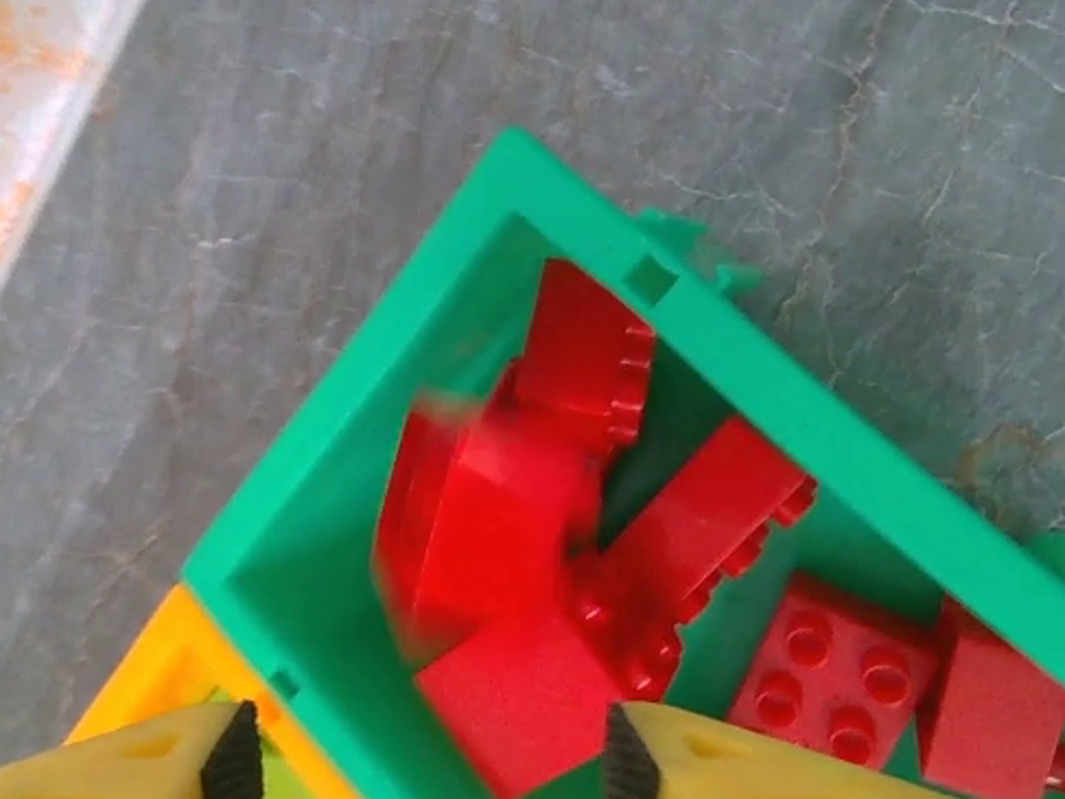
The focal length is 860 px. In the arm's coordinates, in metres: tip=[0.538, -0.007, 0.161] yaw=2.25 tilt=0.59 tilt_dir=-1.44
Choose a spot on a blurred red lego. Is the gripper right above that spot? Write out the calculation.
Blurred red lego: pixel (486, 537)
Where the gripper would land: (671, 521)
Error right in the picture ≈ -0.027 m
Error up in the picture ≈ 0.002 m
Picture right, in the arm's axes = (cos(yaw), sin(yaw)) = (cos(2.25), sin(2.25)) = (-0.628, 0.778)
Picture up, in the arm's axes = (-sin(yaw), cos(yaw)) = (-0.778, -0.628)
Move = error right × picture right + error up × picture up = -0.027 × (-0.628, 0.778) + 0.002 × (-0.778, -0.628) = (0.015, -0.022) m
New position = tip + move = (0.538, -0.007) + (0.015, -0.022) = (0.553, -0.029) m
Length of the move = √(0.015² + (-0.022)²) = 0.027 m
Lined up (within 0.02 m)? 0.027 ≥ 0.02, so no
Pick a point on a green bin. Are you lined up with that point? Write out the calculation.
Green bin: pixel (322, 561)
Where the gripper would land: (671, 521)
Error right in the picture ≈ -0.075 m
Error up in the picture ≈ -0.015 m
Picture right, in the arm's axes = (cos(yaw), sin(yaw)) = (cos(2.25), sin(2.25)) = (-0.628, 0.778)
Picture up, in the arm's axes = (-sin(yaw), cos(yaw)) = (-0.778, -0.628)
Move = error right × picture right + error up × picture up = -0.075 × (-0.628, 0.778) + (-0.015) × (-0.778, -0.628) = (0.059, -0.049) m
New position = tip + move = (0.538, -0.007) + (0.059, -0.049) = (0.597, -0.056) m
Length of the move = √(0.059² + (-0.049)²) = 0.077 m
Lined up (within 0.02 m)? 0.077 ≥ 0.02, so no
